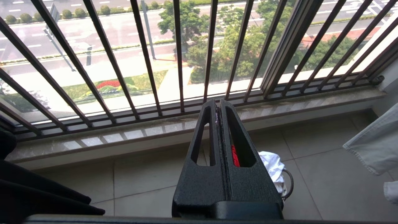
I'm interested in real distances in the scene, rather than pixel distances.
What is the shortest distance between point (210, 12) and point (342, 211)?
1.428 metres

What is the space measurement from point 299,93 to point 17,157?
1754mm

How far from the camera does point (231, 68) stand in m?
1.180

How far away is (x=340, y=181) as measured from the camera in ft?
4.514

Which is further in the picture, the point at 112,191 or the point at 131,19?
the point at 112,191

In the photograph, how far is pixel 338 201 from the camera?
1305 mm

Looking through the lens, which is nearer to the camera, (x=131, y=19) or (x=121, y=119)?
(x=131, y=19)

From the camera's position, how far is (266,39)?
1051 mm

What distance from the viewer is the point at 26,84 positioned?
2.922 ft

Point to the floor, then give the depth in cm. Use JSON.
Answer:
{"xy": [327, 174], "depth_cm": 139.5}

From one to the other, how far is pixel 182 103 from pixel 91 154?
0.668 meters

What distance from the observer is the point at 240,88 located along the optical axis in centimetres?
135.8

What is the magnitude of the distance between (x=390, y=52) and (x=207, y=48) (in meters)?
1.236

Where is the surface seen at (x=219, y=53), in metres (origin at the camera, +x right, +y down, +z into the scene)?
(0.109, -0.321, 1.066)

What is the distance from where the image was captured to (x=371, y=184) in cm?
137.4

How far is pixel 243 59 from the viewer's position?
3.776 feet

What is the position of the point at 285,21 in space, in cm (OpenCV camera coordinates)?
(43.8, -47.2, 101.9)

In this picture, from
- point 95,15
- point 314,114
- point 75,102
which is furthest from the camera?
point 314,114
